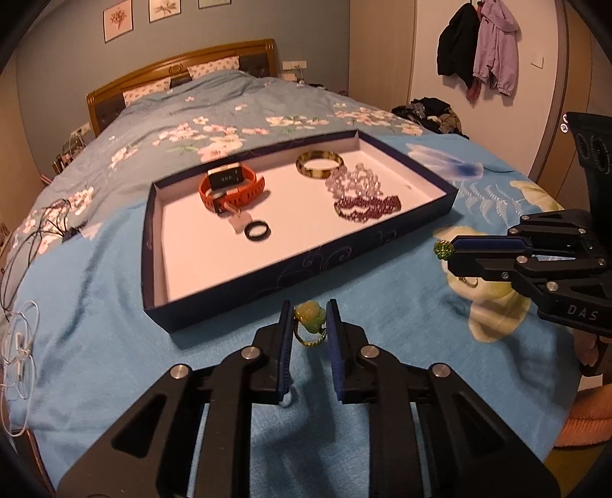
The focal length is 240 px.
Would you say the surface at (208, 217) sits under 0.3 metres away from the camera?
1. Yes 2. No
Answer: 1
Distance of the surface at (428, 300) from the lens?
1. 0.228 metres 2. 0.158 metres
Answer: 2
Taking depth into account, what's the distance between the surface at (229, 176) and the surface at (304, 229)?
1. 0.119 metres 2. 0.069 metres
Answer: 1
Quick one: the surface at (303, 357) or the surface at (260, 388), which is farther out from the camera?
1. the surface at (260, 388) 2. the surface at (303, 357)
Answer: 2
